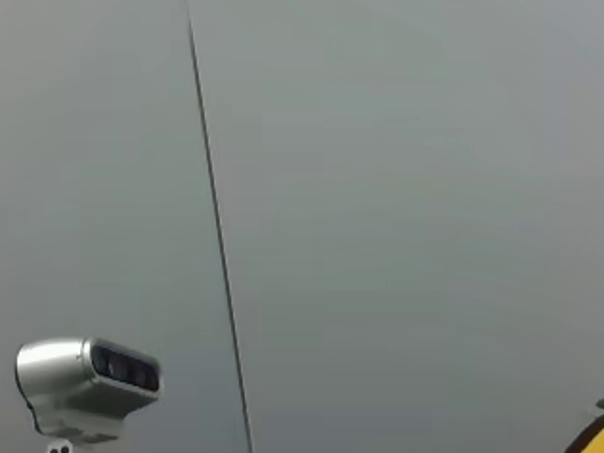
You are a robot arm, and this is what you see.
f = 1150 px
> What distance separates the point at [432, 343] from the camera? Use a full sentence.
The point at [432, 343] appears at a camera distance of 83.5 cm.
> What's the range from the camera to the point at [94, 27]? Use a full sentence.
The z-distance from the camera to the point at [94, 27] is 79.4 cm.
> Could you check if the point at [366, 295] is closer to the camera than 100 cm? (Y/N)
Y
> The point at [21, 94] to the point at [184, 48], how far? Use a full sentence.
distance from the point at [21, 94] to the point at [184, 48] is roughly 11.3 cm
